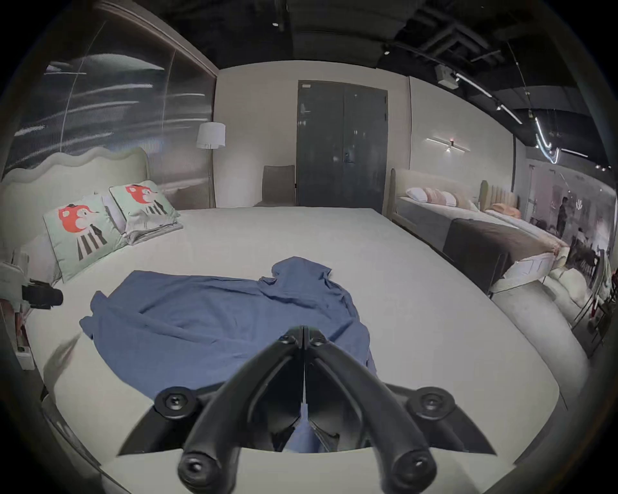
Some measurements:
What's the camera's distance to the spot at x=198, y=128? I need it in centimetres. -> 192.6 cm
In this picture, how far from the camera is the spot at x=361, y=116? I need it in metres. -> 2.295 m
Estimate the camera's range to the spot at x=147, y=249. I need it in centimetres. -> 56.8 cm
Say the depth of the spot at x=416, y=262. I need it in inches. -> 21.0 in
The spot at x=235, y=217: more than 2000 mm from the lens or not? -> no
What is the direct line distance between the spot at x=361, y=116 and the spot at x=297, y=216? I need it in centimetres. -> 242.2 cm
